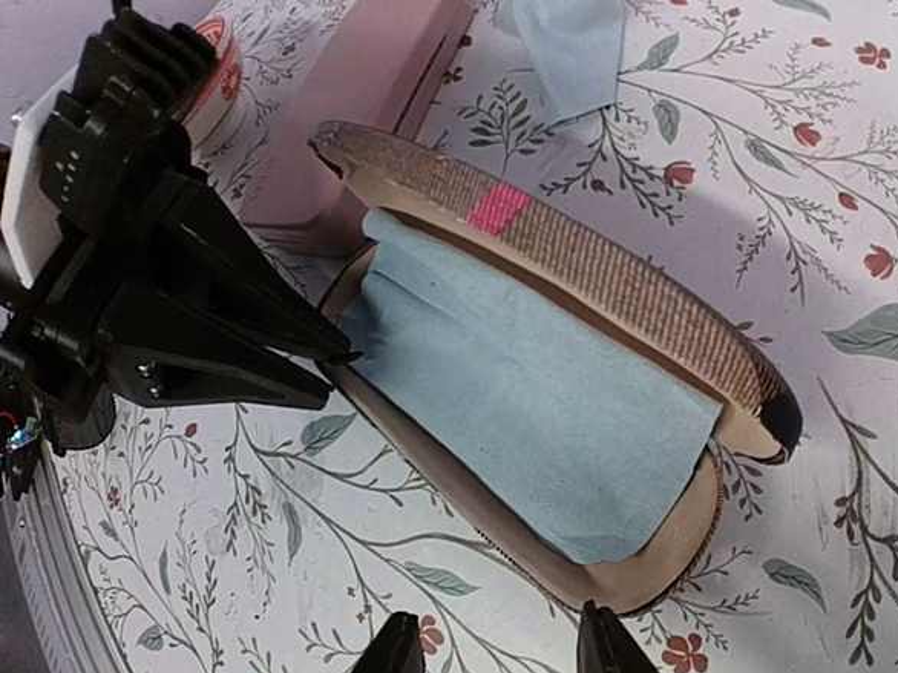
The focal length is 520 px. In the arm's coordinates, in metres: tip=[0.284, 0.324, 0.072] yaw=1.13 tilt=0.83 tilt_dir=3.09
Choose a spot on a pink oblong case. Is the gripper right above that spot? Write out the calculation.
Pink oblong case: pixel (368, 92)
Spot straight below the gripper: (562, 601)
Offset right in the image ≈ -0.069 m
Offset up in the image ≈ 0.201 m
Image right, in the arm's axes = (cos(yaw), sin(yaw)) = (cos(1.13), sin(1.13)) = (0.427, 0.904)
Image up, in the arm's axes = (-sin(yaw), cos(yaw)) = (-0.904, 0.427)
Move = offset right * image right + offset up * image up = -0.069 * (0.427, 0.904) + 0.201 * (-0.904, 0.427) = (-0.211, 0.023) m
Goal = tip + move = (0.284, 0.324) + (-0.211, 0.023) = (0.073, 0.347) m
Distance to move = sqrt((-0.211)^2 + 0.023^2) = 0.212 m
Lined up (within 0.02 m)? 0.212 >= 0.02, so no
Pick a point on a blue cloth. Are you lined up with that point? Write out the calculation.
Blue cloth: pixel (521, 399)
Spot straight below the gripper: (562, 601)
Offset right in the image ≈ -0.013 m
Offset up in the image ≈ 0.060 m
Image right, in the arm's axes = (cos(yaw), sin(yaw)) = (cos(1.13), sin(1.13)) = (0.427, 0.904)
Image up, in the arm's axes = (-sin(yaw), cos(yaw)) = (-0.904, 0.427)
Move = offset right * image right + offset up * image up = -0.013 * (0.427, 0.904) + 0.060 * (-0.904, 0.427) = (-0.060, 0.014) m
Goal = tip + move = (0.284, 0.324) + (-0.060, 0.014) = (0.224, 0.338) m
Distance to move = sqrt((-0.060)^2 + 0.014^2) = 0.062 m
Lined up (within 0.02 m)? 0.062 >= 0.02, so no
